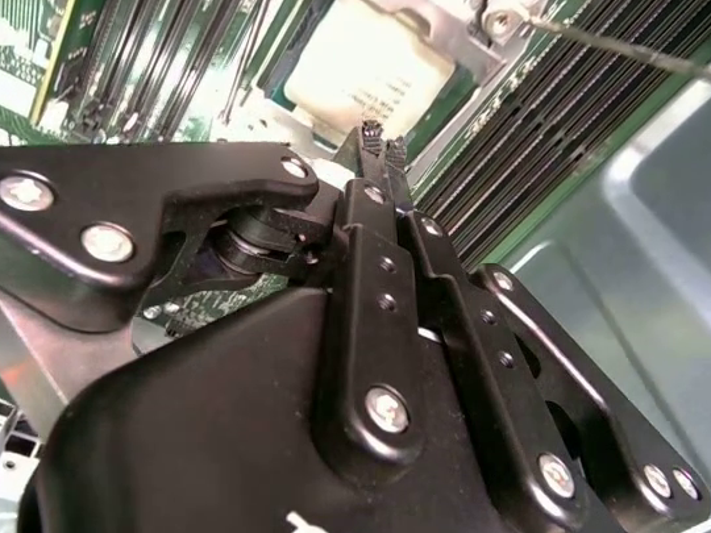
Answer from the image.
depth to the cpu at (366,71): 0.161 m
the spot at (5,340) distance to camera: 0.069 m
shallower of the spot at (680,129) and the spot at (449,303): the spot at (449,303)
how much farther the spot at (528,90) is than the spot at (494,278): 0.042 m
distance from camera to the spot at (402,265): 0.105 m
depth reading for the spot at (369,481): 0.066 m
